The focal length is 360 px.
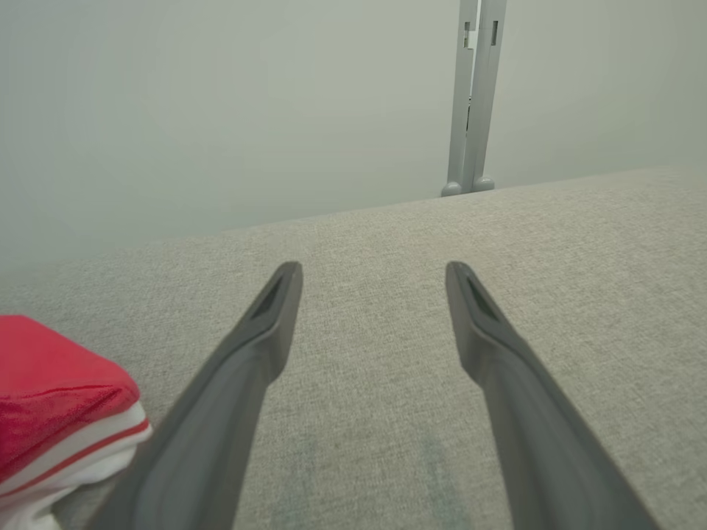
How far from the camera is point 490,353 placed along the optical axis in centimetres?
7.6

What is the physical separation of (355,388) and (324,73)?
19.90 inches

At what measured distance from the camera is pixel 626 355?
6.51 inches

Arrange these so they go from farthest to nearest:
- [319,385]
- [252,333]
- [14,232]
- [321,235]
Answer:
[14,232] → [321,235] → [319,385] → [252,333]

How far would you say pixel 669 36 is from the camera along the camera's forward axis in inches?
23.98

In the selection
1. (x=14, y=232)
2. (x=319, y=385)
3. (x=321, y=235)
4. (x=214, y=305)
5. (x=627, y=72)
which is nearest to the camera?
(x=319, y=385)

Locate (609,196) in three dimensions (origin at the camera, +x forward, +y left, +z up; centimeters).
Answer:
(31.3, -23.0, 6.2)

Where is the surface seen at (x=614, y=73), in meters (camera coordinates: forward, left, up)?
(0.627, -0.480, 0.352)

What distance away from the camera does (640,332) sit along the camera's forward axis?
17.6 centimetres

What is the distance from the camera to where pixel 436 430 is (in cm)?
14.5

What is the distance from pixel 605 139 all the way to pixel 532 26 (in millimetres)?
291

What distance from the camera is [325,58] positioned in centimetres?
52.2

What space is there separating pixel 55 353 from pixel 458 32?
628 millimetres

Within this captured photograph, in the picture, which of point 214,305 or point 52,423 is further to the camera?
point 214,305

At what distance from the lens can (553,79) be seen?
61.2 centimetres

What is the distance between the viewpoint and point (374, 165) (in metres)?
0.624

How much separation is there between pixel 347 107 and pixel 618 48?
50.1cm

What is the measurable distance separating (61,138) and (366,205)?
1.548 ft

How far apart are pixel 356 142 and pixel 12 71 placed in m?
0.475

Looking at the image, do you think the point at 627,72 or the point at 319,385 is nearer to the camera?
the point at 319,385

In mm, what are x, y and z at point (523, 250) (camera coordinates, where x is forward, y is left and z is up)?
(243, -116, 10)

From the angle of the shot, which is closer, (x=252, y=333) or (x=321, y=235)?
(x=252, y=333)

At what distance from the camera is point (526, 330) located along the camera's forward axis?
0.599 feet
